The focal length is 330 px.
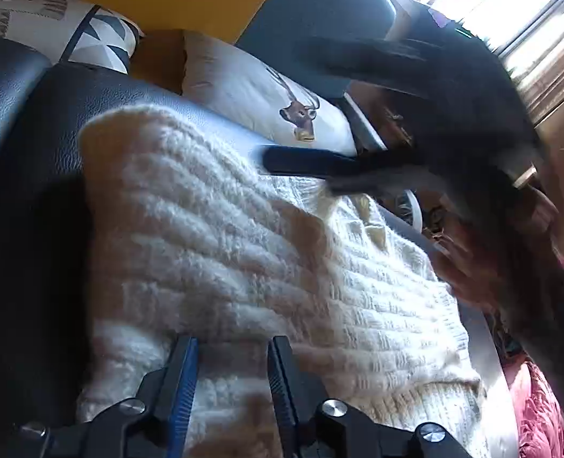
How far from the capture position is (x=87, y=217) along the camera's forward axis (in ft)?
0.423

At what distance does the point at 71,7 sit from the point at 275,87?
1.433ft

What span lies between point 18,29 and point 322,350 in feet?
1.758

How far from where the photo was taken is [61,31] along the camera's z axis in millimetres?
344

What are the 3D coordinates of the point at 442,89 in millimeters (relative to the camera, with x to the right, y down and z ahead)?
(71, -60, 122)

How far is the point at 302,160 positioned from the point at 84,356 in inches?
6.24

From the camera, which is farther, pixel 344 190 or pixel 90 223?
pixel 344 190

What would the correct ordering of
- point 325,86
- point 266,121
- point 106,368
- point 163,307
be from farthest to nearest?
1. point 325,86
2. point 266,121
3. point 163,307
4. point 106,368

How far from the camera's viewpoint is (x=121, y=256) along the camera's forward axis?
0.365ft

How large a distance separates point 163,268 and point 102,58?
0.443 m

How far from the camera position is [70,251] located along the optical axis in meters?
0.115

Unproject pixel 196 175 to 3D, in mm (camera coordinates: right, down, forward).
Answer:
(-39, -25, 147)

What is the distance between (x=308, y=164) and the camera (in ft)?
0.656

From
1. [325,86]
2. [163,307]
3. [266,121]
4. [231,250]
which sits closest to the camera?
[163,307]

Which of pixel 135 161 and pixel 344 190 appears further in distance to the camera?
pixel 344 190

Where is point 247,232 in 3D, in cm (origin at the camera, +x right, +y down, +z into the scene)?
(-1.7, 0.2, 16.4)

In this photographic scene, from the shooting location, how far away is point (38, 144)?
128 millimetres

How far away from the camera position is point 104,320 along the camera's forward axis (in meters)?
0.100

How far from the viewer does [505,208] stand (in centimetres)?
15.9

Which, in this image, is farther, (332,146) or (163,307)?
(332,146)

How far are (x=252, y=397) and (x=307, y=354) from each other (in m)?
0.043

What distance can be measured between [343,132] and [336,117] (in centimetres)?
4.6

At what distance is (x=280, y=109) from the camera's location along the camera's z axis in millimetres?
649
